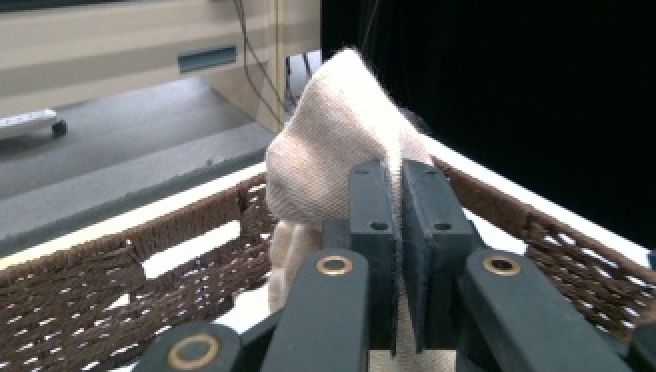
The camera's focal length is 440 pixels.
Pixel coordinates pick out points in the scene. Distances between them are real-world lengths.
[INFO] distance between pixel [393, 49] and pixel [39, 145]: 138 centimeters
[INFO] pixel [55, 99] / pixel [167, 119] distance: 62 centimeters
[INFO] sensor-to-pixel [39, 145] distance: 169 centimeters
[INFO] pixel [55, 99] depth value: 129 centimeters
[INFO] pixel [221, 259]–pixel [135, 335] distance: 8 centimeters
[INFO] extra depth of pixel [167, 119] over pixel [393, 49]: 37 centimeters
